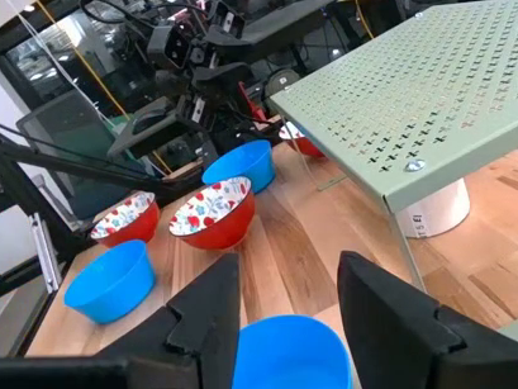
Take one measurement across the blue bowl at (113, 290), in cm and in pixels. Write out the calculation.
True size ≈ 10.1 cm
Edge pixels: (84, 313), (146, 251)
Apparent size = √((146 − 84)² + (313 − 251)²) = 88 px
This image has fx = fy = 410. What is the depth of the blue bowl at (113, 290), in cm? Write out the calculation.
Depth = focal length × true size ÷ apparent size = 410 × 10.1 ÷ 88 = 47.1 cm
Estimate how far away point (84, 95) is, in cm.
253.7
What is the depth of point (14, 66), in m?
2.40
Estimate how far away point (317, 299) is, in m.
0.36
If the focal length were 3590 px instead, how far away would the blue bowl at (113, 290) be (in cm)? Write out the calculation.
Depth = focal length × true size ÷ apparent size = 3590 × 10.1 ÷ 88 = 412.0 cm
